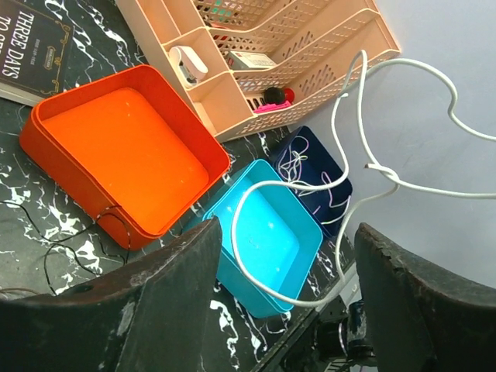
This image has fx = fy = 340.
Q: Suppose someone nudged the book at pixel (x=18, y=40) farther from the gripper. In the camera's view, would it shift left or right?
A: left
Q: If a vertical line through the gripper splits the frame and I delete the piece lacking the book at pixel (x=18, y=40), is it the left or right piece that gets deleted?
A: right
